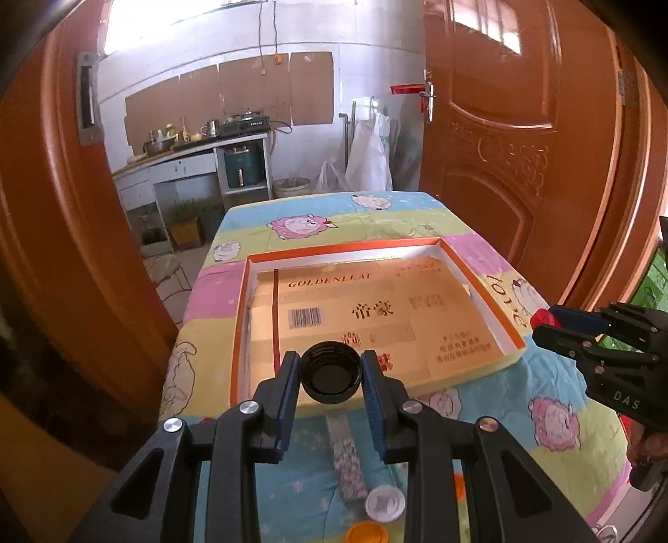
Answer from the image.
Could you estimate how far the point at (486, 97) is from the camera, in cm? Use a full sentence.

The depth of the point at (486, 97) is 51.0 cm.

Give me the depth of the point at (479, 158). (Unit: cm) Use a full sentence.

Measured from the camera, the point at (479, 158) is 65.4 cm away.

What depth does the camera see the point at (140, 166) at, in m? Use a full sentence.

The camera is separated from the point at (140, 166) by 1.195 m.

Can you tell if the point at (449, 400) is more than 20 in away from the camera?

no

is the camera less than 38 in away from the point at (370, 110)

no

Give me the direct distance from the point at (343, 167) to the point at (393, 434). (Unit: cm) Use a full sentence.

The actual distance between the point at (343, 167) and the point at (393, 434) is close to 208.7 cm.

